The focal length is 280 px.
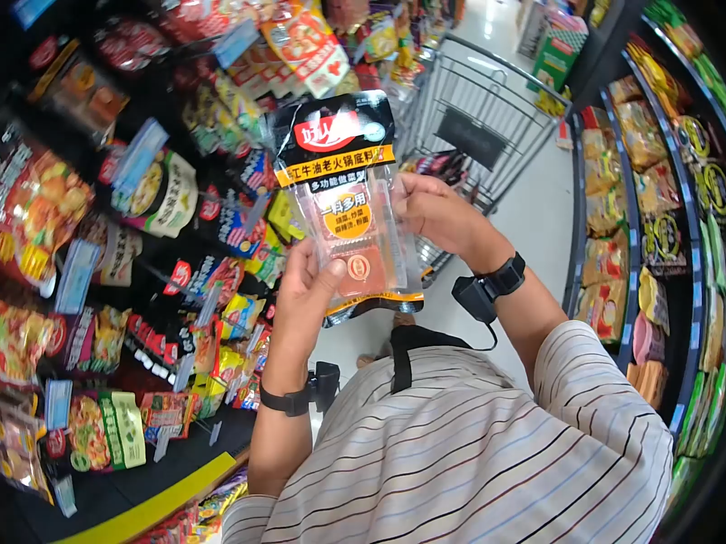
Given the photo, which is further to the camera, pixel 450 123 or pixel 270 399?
pixel 450 123

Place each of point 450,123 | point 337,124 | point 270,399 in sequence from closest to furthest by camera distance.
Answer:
point 337,124, point 270,399, point 450,123

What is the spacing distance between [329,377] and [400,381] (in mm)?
104

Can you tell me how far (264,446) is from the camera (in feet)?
0.963

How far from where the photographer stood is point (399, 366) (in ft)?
1.331

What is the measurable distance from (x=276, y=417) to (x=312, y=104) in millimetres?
366

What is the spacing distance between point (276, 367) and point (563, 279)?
2.034 meters

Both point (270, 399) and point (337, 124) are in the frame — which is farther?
point (270, 399)

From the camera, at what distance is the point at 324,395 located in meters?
0.345

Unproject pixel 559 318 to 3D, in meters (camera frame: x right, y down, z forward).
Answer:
(0.261, 0.061, 0.300)

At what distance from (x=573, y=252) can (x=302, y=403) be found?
1.782 m

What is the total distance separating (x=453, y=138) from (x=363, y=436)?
1.092 metres

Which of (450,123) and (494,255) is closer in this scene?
(494,255)

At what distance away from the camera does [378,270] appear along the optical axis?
31.5cm

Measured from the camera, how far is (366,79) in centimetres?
99.0

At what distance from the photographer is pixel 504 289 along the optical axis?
0.313 metres

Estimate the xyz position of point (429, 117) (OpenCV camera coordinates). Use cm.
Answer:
(28.4, -63.2, 100.2)

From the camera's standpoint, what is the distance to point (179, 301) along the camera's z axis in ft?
1.924

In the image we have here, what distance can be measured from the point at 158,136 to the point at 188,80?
216 millimetres

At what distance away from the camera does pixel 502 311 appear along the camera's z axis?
335 mm

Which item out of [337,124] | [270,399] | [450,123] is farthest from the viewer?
[450,123]

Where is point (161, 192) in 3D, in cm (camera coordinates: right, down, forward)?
(-37.9, -15.2, 41.3)

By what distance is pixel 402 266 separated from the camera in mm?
337
